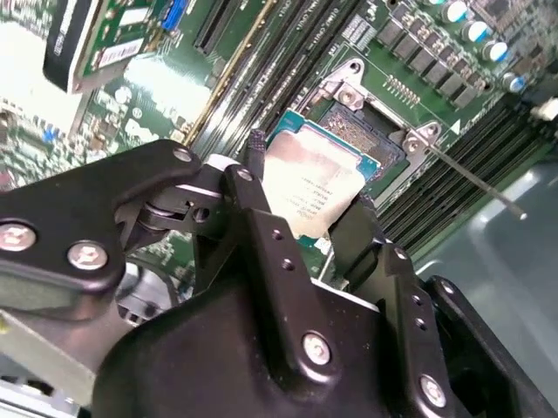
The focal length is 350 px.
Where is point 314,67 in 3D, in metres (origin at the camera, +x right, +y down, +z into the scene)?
(0.018, -0.070, 0.173)

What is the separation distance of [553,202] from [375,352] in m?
0.17

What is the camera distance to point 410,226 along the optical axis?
22.2 centimetres

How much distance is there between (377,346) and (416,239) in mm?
163

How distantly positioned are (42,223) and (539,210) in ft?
0.73

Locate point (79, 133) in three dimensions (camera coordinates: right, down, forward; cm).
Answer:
(-11.6, -4.3, 20.0)

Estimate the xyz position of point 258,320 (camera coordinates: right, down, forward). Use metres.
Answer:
(-0.004, 0.022, 0.069)

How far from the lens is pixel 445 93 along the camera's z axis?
0.570 feet

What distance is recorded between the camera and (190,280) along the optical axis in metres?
0.26

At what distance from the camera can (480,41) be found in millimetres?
165

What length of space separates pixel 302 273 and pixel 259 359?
0.073ft

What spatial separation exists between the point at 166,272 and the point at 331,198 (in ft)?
0.53

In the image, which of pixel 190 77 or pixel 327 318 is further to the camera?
pixel 190 77

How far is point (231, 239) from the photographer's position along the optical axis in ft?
0.30

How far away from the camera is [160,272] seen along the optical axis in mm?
242

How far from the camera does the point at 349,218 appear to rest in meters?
0.15

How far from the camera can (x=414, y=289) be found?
0.322 feet

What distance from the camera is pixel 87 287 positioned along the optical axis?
57 mm

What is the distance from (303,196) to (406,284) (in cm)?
6.1

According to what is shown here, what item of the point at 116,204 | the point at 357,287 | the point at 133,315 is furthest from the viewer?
the point at 133,315

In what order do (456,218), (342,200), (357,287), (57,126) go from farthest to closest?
1. (456,218)
2. (57,126)
3. (342,200)
4. (357,287)

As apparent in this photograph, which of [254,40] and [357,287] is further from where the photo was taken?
[254,40]

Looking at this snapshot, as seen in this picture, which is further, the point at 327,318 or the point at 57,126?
the point at 57,126
